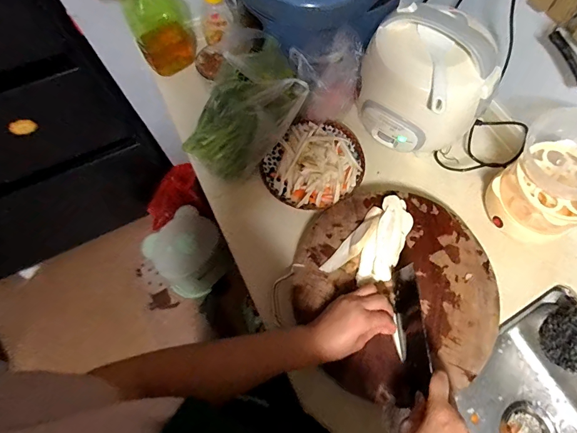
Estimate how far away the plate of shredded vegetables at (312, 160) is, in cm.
68.2
